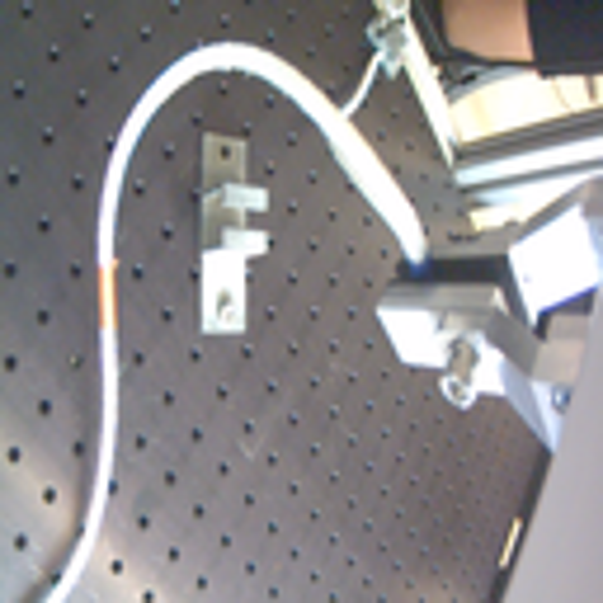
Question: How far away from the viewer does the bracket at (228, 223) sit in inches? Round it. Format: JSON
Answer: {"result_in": 11}

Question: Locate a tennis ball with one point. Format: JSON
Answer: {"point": null}

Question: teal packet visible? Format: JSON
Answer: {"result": false}

